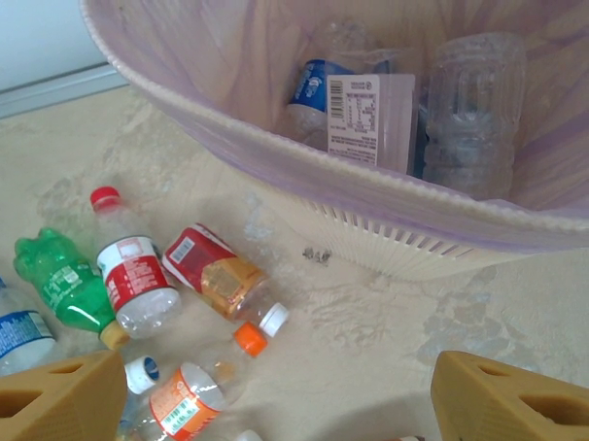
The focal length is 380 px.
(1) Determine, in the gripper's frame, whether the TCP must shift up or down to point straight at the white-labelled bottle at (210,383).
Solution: down
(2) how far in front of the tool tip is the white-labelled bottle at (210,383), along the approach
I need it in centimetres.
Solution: approx. 17.5 cm
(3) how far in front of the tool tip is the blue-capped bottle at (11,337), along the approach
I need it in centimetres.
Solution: approx. 22.7 cm
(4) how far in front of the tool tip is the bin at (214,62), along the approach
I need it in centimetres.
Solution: approx. 17.1 cm
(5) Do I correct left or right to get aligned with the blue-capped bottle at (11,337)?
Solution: left
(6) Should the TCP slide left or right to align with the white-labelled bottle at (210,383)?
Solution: left
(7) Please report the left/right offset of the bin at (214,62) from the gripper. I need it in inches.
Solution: left by 1.5 in
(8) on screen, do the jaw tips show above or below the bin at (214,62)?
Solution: below
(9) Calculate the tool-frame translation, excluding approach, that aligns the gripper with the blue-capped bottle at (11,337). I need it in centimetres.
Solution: left by 27.5 cm; down by 20.1 cm
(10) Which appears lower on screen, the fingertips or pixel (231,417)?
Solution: pixel (231,417)
